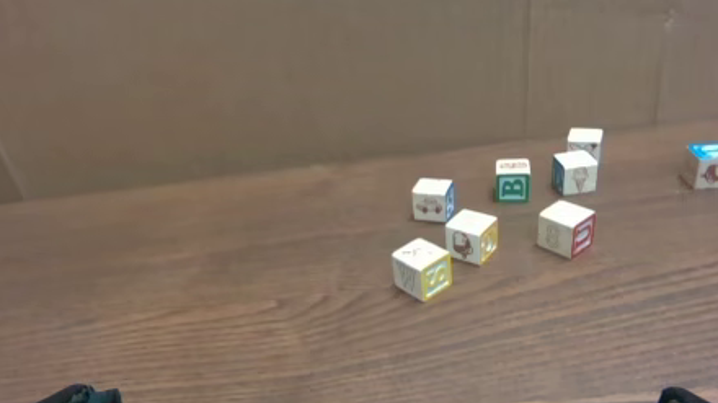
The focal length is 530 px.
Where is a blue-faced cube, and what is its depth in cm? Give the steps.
Position in the image: (709, 172)
Edges: (709, 144), (709, 186)
Size in the image = 186 - 144 = 42 px
True size ≈ 3.7 cm
Distance = focal length × true size / size in the image = 530 × 3.7 / 42 = 46.7 cm
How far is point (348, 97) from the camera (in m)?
0.598
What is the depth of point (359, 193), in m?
0.545
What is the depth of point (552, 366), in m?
0.314
